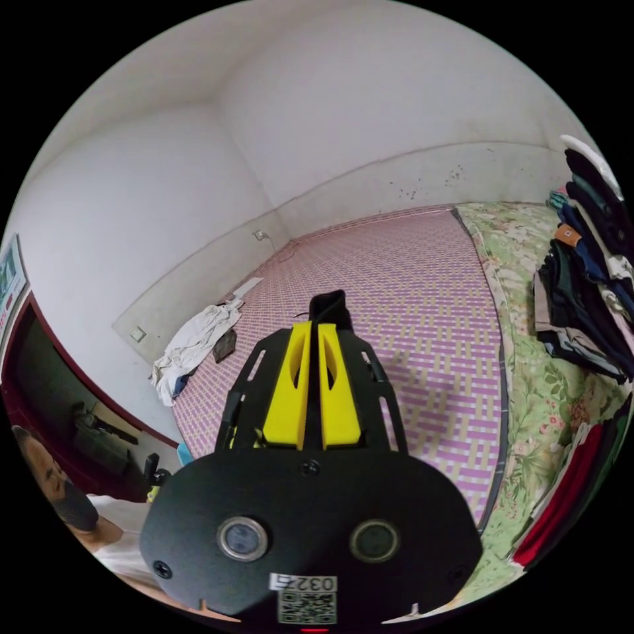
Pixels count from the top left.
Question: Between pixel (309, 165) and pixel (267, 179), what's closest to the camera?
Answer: pixel (309, 165)

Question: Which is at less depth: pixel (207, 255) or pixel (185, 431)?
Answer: pixel (185, 431)

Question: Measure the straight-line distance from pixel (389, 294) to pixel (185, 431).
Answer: 3.0 feet

